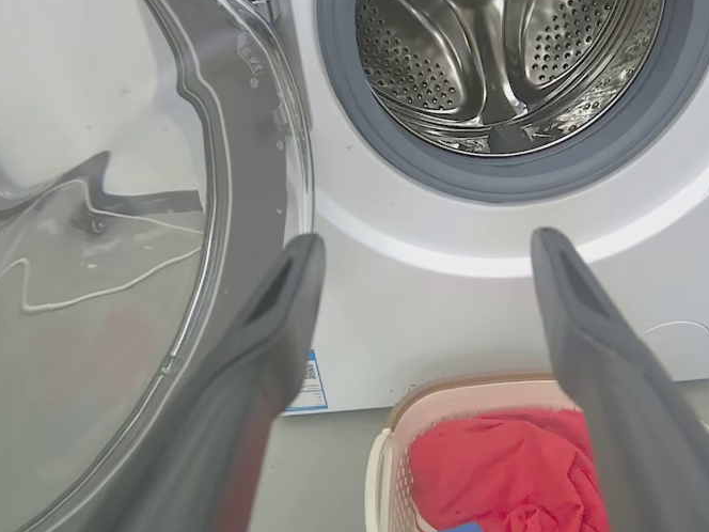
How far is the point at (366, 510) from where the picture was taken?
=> 44.1 cm
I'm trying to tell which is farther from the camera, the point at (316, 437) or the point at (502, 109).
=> The point at (502, 109)
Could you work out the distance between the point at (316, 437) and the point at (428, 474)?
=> 21.3 cm
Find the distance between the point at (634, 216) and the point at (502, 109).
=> 41.0 cm
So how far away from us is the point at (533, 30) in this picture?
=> 74.1 cm
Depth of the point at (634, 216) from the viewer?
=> 49.8 cm
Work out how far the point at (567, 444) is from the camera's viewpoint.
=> 49.8 cm
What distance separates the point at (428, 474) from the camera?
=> 53.1 cm
